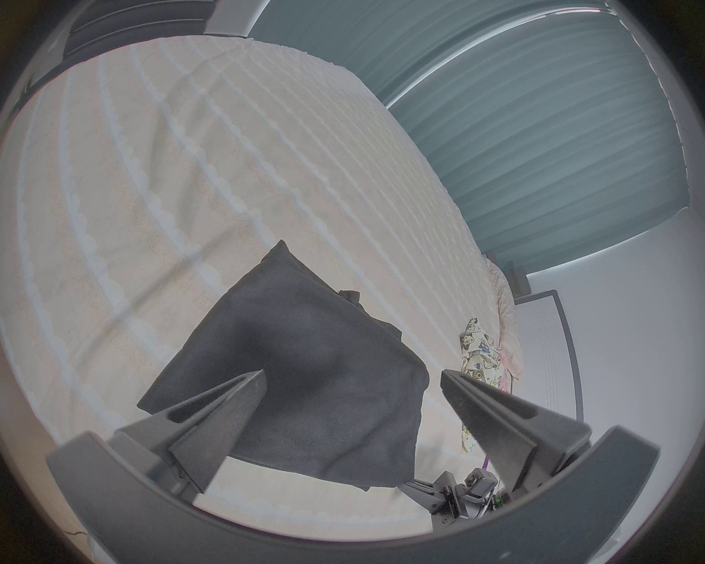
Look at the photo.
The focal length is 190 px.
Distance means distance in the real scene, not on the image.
[INFO] measured distance the point at (179, 220) to the point at (461, 165): 1.557 meters
[INFO] the point at (517, 313) distance to camera: 1.195 meters
[INFO] viewer distance to the point at (509, 227): 1.227 meters
[INFO] the point at (282, 132) vs the point at (284, 332) farther: the point at (282, 132)
[INFO] nearest pick (the point at (461, 165), the point at (283, 425)): the point at (283, 425)
